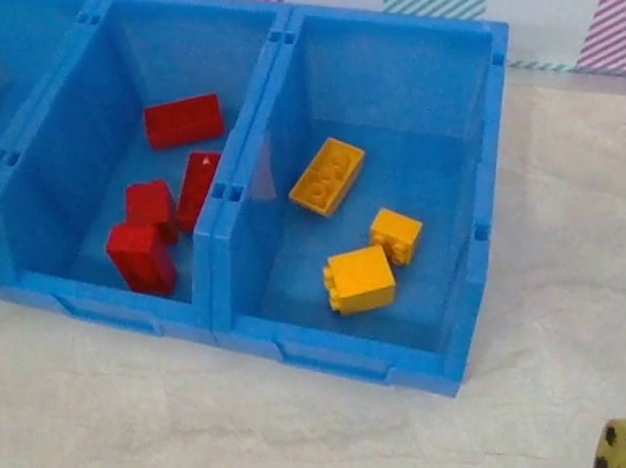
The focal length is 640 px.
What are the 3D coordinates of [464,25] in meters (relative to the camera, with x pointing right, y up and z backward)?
(0.104, 0.144, -0.442)

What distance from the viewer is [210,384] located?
0.434 meters

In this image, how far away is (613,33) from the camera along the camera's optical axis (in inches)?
21.62

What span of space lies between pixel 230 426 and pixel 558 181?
31.0cm

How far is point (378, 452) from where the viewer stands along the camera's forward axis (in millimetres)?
407

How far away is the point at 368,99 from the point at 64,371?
0.307 meters

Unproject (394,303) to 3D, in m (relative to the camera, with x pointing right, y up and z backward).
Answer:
(0.057, -0.048, -0.457)

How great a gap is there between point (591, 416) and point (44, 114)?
0.406 meters

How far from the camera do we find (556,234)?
19.00 inches

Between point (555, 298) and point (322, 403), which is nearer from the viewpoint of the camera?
point (322, 403)

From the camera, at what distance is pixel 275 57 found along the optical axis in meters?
0.435

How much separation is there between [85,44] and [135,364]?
0.771ft

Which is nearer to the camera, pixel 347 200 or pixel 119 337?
pixel 119 337

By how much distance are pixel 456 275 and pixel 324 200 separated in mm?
136

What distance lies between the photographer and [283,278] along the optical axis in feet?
1.544

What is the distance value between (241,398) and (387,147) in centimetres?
23.4

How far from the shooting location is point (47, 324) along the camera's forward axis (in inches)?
18.24

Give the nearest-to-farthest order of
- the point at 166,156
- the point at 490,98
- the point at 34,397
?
the point at 490,98 < the point at 34,397 < the point at 166,156

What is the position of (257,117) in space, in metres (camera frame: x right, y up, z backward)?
(-0.036, 0.075, -0.407)

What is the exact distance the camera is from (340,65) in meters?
0.487

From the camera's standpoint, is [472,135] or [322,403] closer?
[322,403]

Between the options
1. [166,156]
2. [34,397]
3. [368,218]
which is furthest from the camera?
[166,156]

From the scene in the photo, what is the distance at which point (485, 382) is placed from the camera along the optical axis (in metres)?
0.427
